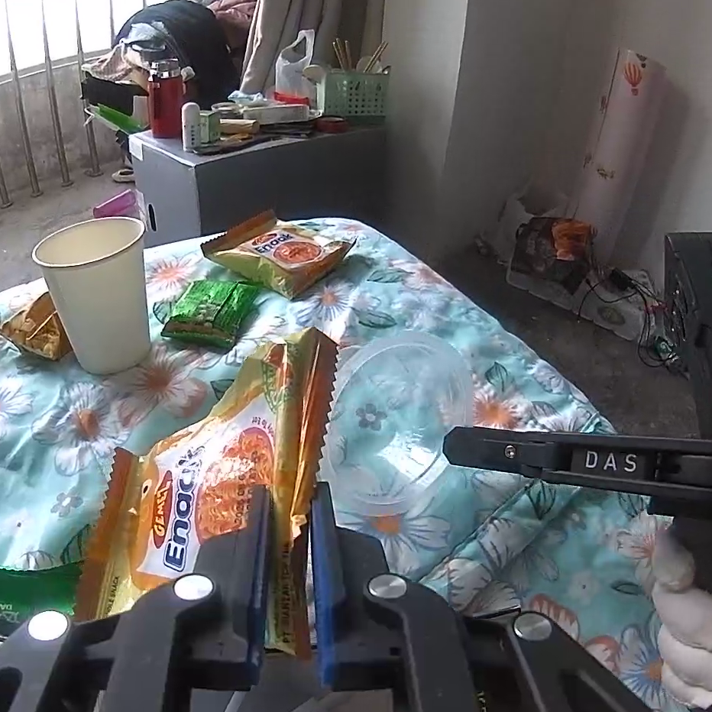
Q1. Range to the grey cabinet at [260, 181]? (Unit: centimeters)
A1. Its depth is about 93.2 cm.

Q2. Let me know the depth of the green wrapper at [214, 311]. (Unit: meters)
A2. 0.313 m or so.

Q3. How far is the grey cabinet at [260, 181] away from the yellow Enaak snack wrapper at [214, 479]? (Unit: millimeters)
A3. That's roughly 914 mm.

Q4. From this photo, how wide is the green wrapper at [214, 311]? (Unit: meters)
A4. Probably around 0.053 m.

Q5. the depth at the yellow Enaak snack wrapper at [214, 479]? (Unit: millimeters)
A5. 142 mm or so.

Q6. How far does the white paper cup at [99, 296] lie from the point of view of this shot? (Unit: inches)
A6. It's roughly 9.8 in from the lens.

